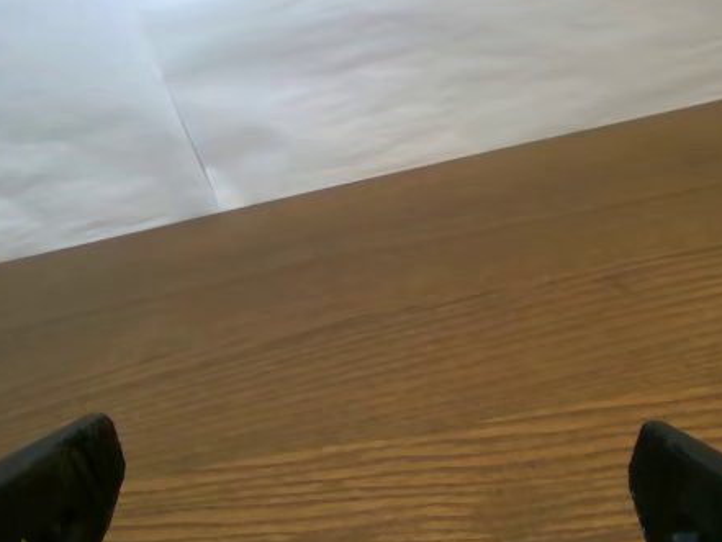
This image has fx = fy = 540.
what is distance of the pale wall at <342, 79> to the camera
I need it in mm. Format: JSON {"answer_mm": 581}
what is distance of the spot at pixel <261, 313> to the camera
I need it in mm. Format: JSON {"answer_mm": 463}
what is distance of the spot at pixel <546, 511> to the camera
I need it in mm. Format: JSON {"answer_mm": 256}
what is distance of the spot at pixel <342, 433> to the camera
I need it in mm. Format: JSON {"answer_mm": 331}
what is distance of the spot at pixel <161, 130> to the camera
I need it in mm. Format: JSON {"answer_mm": 615}
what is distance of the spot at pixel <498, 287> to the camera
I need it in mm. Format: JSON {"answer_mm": 411}
